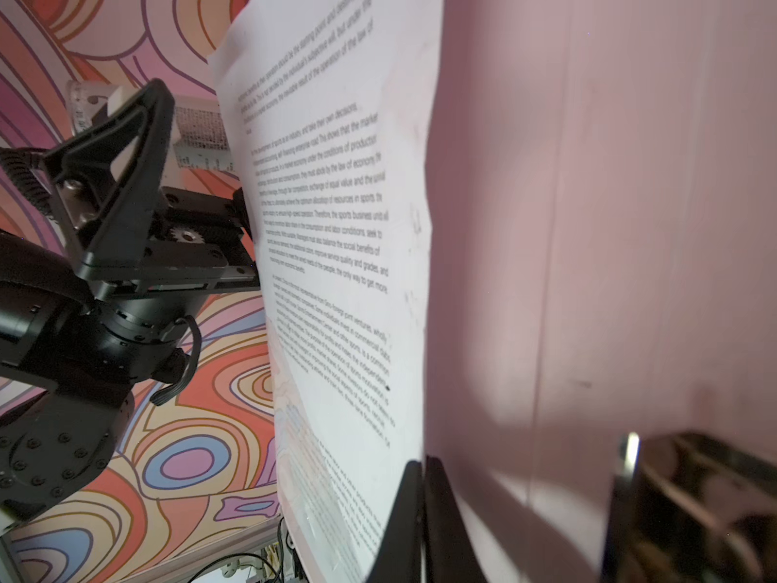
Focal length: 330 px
| gap fingertips the pink leaf at (678, 227) | 0.085 meters. |
